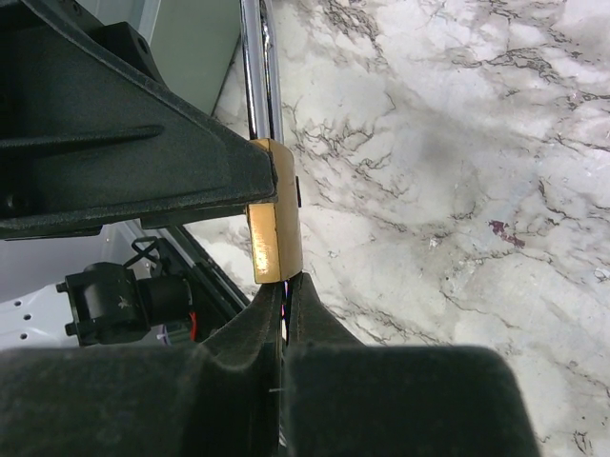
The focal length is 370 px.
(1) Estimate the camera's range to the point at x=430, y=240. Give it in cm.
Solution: 27.8
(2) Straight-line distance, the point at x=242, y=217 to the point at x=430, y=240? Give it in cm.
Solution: 22.4
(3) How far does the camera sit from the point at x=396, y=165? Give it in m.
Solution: 0.293
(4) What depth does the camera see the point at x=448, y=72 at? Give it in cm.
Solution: 26.2
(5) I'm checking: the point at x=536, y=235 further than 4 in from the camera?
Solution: yes
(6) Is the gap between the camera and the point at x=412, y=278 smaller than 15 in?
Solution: yes
